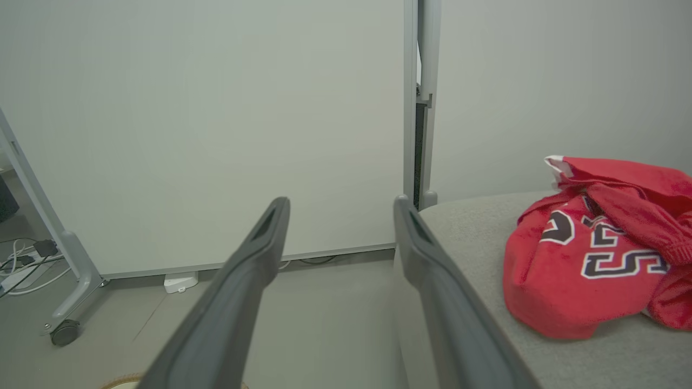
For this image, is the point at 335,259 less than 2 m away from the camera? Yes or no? yes
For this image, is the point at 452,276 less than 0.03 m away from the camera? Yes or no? no
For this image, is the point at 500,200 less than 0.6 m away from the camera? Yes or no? yes
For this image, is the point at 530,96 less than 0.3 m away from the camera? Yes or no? no
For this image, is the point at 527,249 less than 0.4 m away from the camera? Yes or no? yes
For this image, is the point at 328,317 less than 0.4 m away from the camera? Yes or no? no
